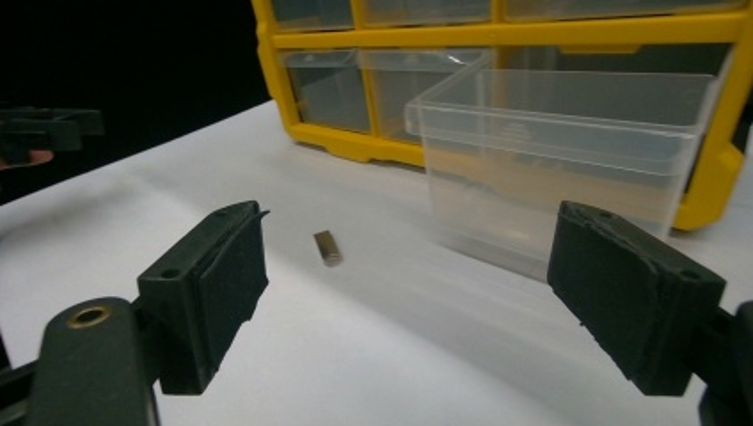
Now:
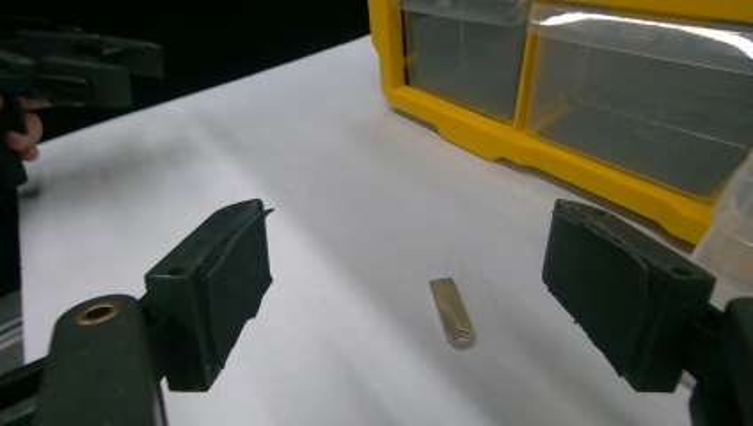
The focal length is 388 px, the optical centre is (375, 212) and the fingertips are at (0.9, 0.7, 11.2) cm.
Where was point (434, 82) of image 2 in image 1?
[322, 118]
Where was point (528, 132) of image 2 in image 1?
[383, 137]
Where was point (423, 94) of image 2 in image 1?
[314, 127]
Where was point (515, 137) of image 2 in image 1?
[375, 141]
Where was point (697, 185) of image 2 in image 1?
[472, 146]
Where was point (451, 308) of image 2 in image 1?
[326, 244]
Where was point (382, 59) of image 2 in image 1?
[280, 107]
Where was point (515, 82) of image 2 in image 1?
[365, 104]
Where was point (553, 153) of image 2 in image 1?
[399, 146]
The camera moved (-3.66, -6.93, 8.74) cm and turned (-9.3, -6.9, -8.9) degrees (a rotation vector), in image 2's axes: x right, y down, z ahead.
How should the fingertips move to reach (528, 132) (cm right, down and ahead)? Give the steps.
Match in image 1: (383, 137)
Lens distortion: small
With the camera's turn undone = (383, 137) rotated by (9.3, 6.9, 8.9) degrees = (449, 74)
Shift in x = 449 - 528 = -79 px
Pixels from centre = 449 - 375 = 74 px
Depth = (focal length * move right - pixels from centre * move ahead) / shift = (388 * (-3.66) - 74 * 8.74) / (-79) = (-1420.08 - 646.76) / (-79) = -2066.84 / (-79) = 26.2 cm
Right of the camera = (x - centre x) * depth / focal length = (528 - 375) * 26.2 / 388 = 10.3 cm
Down from the camera = (y - centre y) * depth / focal length = (132 - 212) * 26.2 / 388 = -5.4 cm
From the fingertips = (right, down, depth) - fingertips = (10.3, -5.4, 26.2) - (0.9, 0.7, 11.2) = (9.4, -6.1, 15.0) cm
Between the fingers? no
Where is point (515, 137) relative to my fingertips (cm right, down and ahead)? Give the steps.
Match in image 1: (375, 141)
Lens distortion: small
With the camera's turn undone = (375, 141) rotated by (9.3, 6.9, 8.9) degrees = (440, 77)
Shift in x = 440 - 515 = -75 px
Pixels from centre = 440 - 375 = 65 px
Depth = (focal length * move right - pixels from centre * move ahead) / shift = (388 * (-3.66) - 65 * 8.74) / (-75) = (-1420.08 - 568.1) / (-75) = -1988.18 / (-75) = 26.5 cm
Right of the camera = (x - centre x) * depth / focal length = (515 - 375) * 26.5 / 388 = 9.6 cm
Down from the camera = (y - centre y) * depth / focal length = (137 - 212) * 26.5 / 388 = -5.1 cm
From the fingertips = (right, down, depth) - fingertips = (9.6, -5.1, 26.5) - (0.9, 0.7, 11.2) = (8.7, -5.8, 15.3) cm
Between the fingers? no
